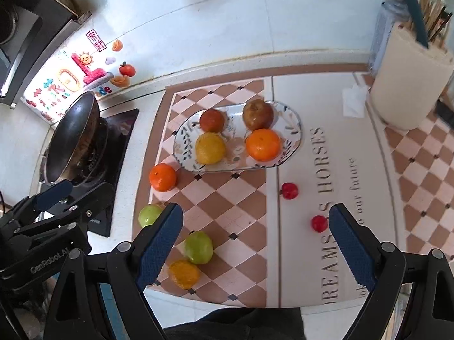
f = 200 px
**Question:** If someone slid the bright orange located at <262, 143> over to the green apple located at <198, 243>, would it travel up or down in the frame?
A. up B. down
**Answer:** B

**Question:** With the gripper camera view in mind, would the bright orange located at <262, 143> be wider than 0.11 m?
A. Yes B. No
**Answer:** B

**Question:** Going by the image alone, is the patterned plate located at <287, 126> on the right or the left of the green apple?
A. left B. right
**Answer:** B

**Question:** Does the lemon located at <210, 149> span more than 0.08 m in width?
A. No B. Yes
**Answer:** A

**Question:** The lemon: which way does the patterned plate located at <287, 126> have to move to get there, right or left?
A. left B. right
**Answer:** A

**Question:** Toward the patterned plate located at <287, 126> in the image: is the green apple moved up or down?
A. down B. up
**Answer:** B

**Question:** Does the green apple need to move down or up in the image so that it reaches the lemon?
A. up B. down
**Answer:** A

